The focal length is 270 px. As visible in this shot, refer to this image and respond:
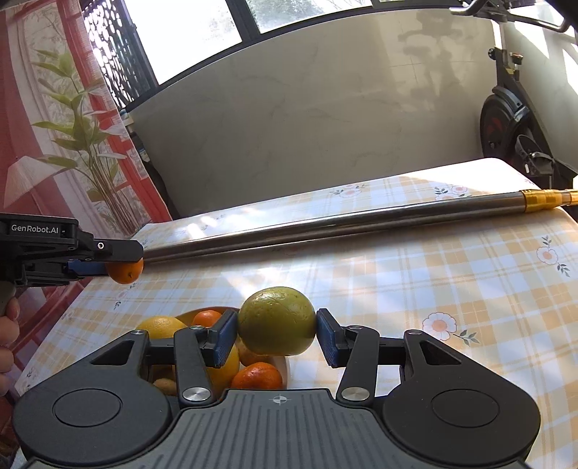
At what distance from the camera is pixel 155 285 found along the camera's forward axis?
41.7 cm

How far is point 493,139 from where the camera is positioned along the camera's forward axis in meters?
0.827

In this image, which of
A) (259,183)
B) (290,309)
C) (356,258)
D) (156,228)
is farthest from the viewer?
(259,183)

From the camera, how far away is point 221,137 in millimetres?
1467

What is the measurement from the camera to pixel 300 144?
1.387 metres

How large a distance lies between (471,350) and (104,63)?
2440mm

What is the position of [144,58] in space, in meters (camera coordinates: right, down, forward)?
(-0.906, -1.335, 1.328)

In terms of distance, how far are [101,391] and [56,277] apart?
202mm

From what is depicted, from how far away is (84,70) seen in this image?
0.700 m

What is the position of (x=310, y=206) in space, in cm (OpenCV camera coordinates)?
(5.8, -7.9, 46.1)

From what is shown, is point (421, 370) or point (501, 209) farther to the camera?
point (501, 209)

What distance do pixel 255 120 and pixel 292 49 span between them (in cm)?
45.4

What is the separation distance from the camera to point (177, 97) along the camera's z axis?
1.363 meters

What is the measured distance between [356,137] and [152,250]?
1195 millimetres

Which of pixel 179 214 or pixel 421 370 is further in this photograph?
pixel 179 214

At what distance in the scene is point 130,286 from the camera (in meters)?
0.446

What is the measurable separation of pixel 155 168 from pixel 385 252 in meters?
1.810

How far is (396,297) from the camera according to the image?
239 millimetres

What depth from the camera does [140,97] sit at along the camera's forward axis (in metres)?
1.501

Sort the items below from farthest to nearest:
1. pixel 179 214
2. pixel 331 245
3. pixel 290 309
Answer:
pixel 179 214 → pixel 331 245 → pixel 290 309

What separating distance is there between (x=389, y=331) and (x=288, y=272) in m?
0.151

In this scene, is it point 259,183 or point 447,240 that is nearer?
point 447,240

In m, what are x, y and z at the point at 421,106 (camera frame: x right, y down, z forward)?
(0.735, -0.739, 1.076)
